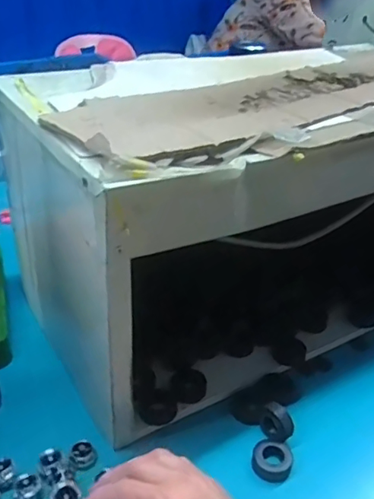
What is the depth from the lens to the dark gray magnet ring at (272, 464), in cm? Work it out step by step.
Edge pixels: (270, 440), (270, 483)
Physical size parallel to the image plane ≈ 4.0 cm
Size in pixels = 483 − 440 = 43 px
Focal length ≈ 530 px
Depth = focal length × physical size ÷ size in pixels = 530 × 4.0 ÷ 43 = 49.3 cm
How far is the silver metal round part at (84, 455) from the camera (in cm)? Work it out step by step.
Edge pixels: (83, 440), (83, 470)
Physical size parallel to the image plane ≈ 2.7 cm
Size in pixels = 470 − 440 = 30 px
Depth = focal length × physical size ÷ size in pixels = 530 × 2.7 ÷ 30 = 47.7 cm
